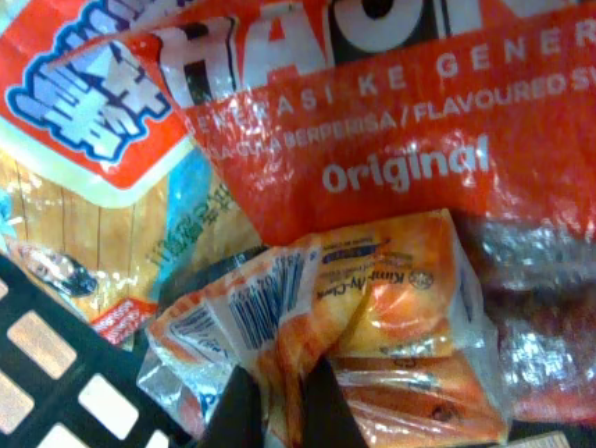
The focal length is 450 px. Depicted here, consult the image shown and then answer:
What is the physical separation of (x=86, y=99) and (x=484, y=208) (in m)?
0.085

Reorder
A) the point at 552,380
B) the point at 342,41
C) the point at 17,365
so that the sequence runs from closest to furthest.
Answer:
1. the point at 342,41
2. the point at 552,380
3. the point at 17,365

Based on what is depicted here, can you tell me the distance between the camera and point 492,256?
8.8cm

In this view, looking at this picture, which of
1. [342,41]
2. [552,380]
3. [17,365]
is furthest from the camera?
[17,365]

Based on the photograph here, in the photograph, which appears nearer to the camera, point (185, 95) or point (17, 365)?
point (185, 95)

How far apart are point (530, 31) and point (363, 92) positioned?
2.6 cm

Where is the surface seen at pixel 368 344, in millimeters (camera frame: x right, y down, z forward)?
(14, 23, 88)

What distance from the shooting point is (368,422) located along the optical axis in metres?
0.096

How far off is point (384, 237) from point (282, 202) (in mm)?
22

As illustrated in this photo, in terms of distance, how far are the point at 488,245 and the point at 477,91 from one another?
0.030 metres

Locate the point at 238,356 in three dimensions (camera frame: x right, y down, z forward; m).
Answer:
(-0.012, 0.026, 0.089)

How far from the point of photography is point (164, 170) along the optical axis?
11.3 centimetres

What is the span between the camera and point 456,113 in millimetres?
76

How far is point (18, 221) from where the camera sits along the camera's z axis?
0.378 feet

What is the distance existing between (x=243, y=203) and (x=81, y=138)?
0.042 m

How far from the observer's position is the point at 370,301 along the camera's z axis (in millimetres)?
85

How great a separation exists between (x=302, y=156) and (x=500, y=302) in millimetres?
51

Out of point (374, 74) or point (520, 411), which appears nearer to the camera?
point (374, 74)

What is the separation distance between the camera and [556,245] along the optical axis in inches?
3.30

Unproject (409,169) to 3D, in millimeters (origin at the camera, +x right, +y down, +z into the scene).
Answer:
(20, -10, 83)

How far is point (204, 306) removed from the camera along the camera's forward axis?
98 millimetres

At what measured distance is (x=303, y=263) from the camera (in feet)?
0.301
